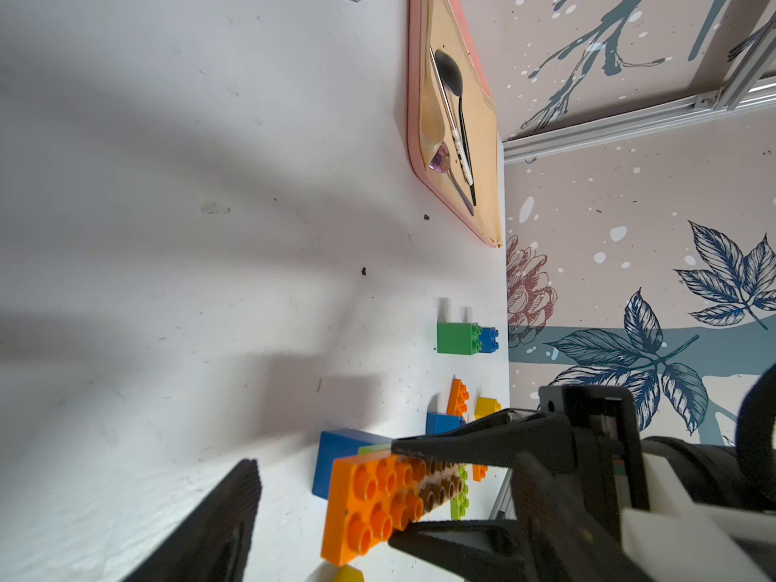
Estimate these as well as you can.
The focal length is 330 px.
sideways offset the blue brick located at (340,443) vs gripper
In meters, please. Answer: Lining my fingers up with the blue brick located at (340,443) takes a sideways move of 0.024 m to the left.
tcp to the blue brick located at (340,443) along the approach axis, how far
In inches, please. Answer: The forward offset of the blue brick located at (340,443) from the gripper's fingertips along the tool axis is 2.7 in.
